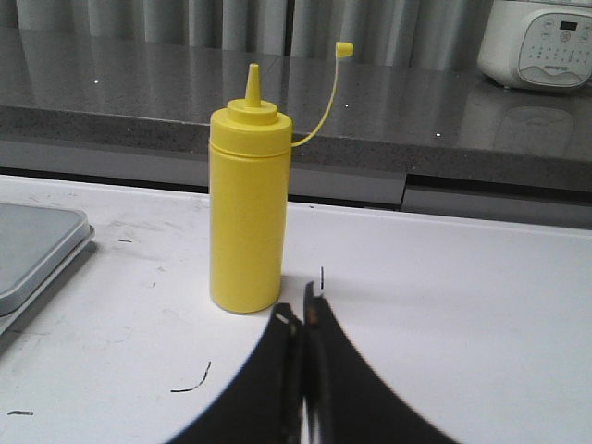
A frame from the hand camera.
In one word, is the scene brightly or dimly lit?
Brightly
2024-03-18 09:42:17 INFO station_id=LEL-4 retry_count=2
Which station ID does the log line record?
The log line records the station ID LEL-4.
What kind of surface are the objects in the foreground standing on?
They are standing on a white tabletop with some dark marks on it.
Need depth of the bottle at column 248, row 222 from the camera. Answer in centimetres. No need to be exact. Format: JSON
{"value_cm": 35}
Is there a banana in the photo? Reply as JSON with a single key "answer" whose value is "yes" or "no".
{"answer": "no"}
